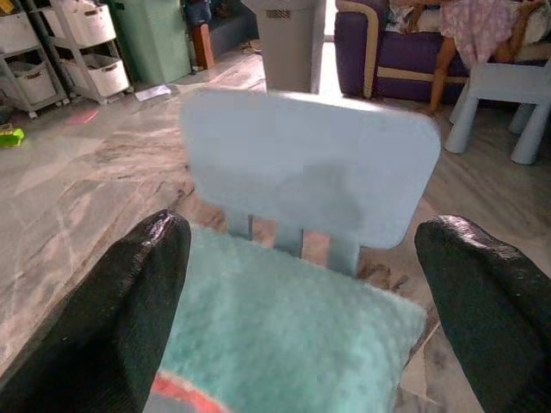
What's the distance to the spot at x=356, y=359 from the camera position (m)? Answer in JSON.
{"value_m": 0.366}

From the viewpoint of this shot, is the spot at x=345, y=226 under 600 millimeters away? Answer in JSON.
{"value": true}

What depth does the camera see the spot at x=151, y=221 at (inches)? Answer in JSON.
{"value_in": 3.6}

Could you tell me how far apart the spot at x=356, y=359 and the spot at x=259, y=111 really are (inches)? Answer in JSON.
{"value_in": 12.6}

